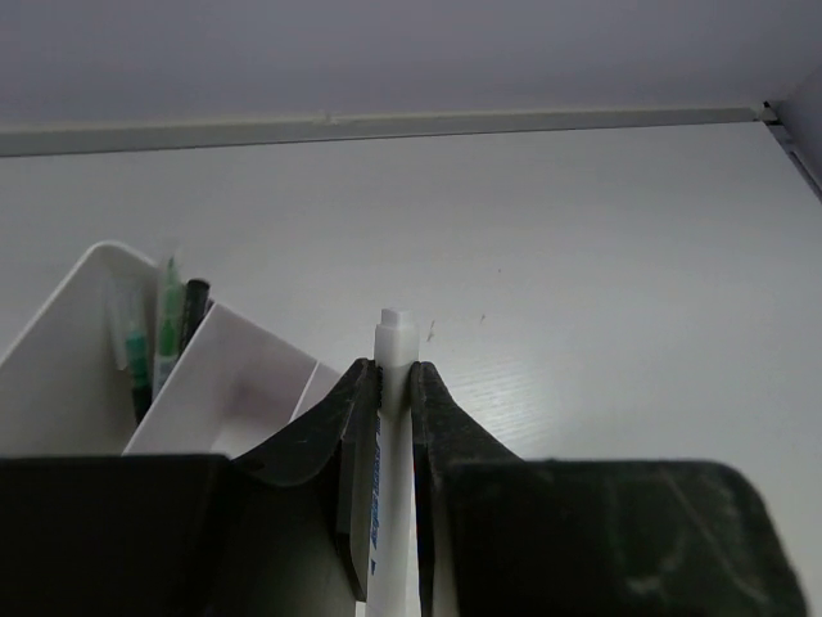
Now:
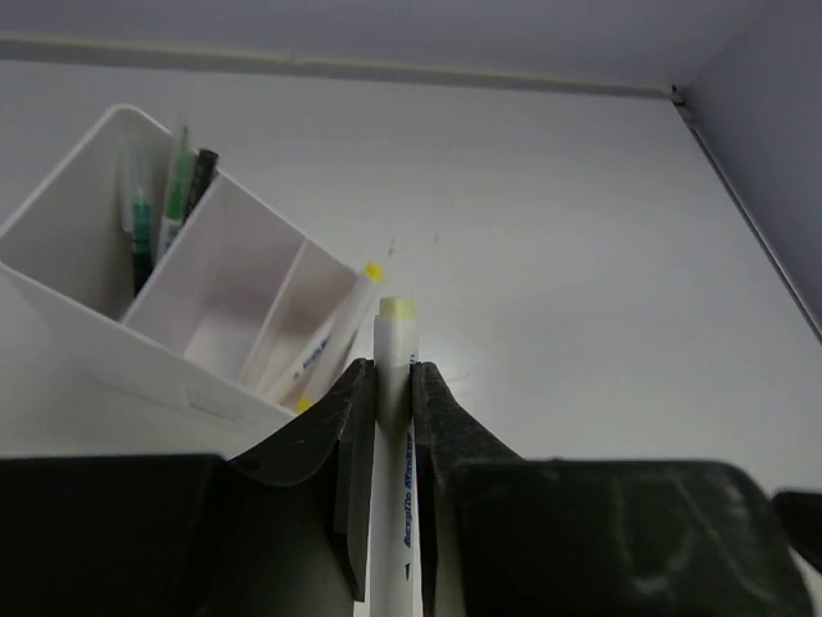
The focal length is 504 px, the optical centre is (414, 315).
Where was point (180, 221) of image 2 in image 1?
[175, 356]
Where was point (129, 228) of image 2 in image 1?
[123, 365]
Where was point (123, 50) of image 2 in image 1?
[156, 131]
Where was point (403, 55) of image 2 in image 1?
[447, 103]
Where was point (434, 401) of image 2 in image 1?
on the gripper
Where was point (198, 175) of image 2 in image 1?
[188, 310]
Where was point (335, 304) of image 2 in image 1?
hidden
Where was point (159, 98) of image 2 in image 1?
[187, 180]
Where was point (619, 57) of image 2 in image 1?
[696, 78]
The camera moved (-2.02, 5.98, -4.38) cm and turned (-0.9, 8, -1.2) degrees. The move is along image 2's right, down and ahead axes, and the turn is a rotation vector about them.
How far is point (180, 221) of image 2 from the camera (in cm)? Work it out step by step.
Match in image 1: (175, 356)
Lens distortion: small
Without the rotation = (175, 356) rotated by (0.9, -8, 1.2) degrees = (82, 345)
Parallax in y = 345 - 221 = 124 px
Pixels from centre = 345 - 315 = 30 px
Depth = (focal length × move down - pixels from centre × move ahead) / parallax = (504 × 5.98 - 30 × (-4.38)) / 124 = (3013.92 - (-131.4)) / 124 = 3145.32 / 124 = 25.4 cm
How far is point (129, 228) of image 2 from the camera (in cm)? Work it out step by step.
Match in image 1: (123, 365)
Lens distortion: small
Without the rotation = (123, 365) rotated by (0.9, -8, 1.2) degrees = (20, 354)
Parallax in y = 354 - 228 = 126 px
Pixels from centre = 354 - 315 = 39 px
Depth = (focal length × move down - pixels from centre × move ahead) / parallax = (504 × 5.98 - 39 × (-4.38)) / 126 = (3013.92 - (-170.82)) / 126 = 3184.74 / 126 = 25.3 cm
